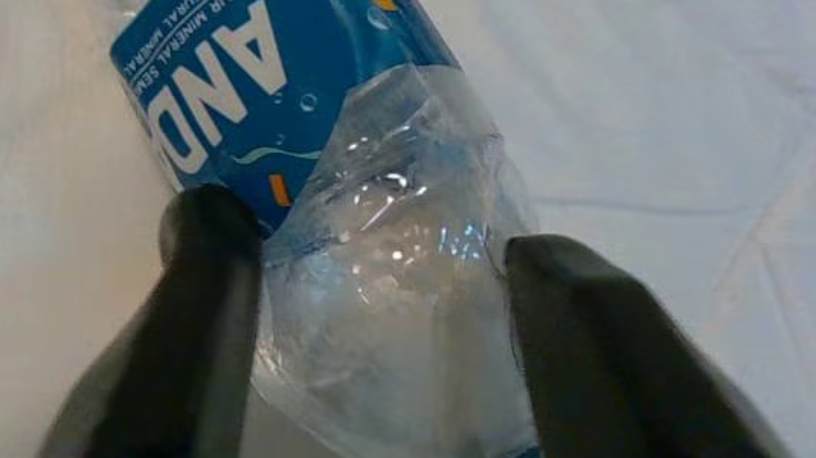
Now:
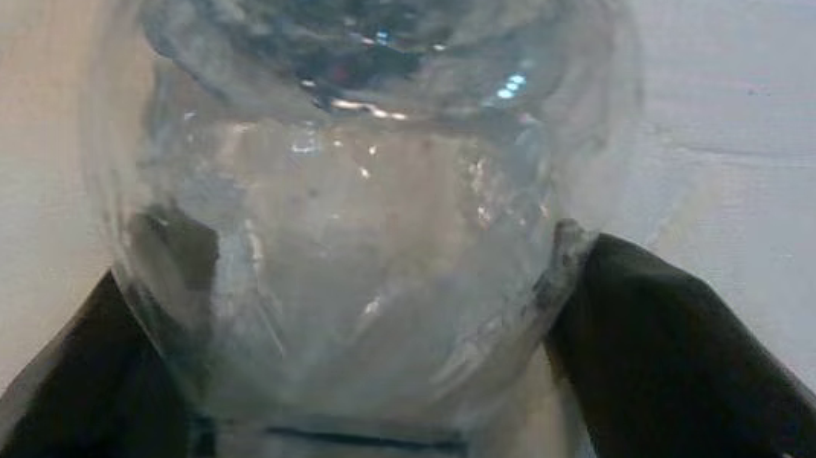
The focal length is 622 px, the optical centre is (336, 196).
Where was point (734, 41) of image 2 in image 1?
hidden
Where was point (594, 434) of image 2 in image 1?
on the gripper
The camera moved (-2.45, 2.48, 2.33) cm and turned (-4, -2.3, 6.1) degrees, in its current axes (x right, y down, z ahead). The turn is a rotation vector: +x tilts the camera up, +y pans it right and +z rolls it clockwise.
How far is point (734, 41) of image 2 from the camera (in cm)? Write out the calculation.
Match in image 1: hidden, so can't triangulate
Depth ≈ 11.6 cm
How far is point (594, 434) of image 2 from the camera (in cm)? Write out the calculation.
Match in image 1: it moves with the camera, so can't triangulate
Depth ≈ 8.2 cm
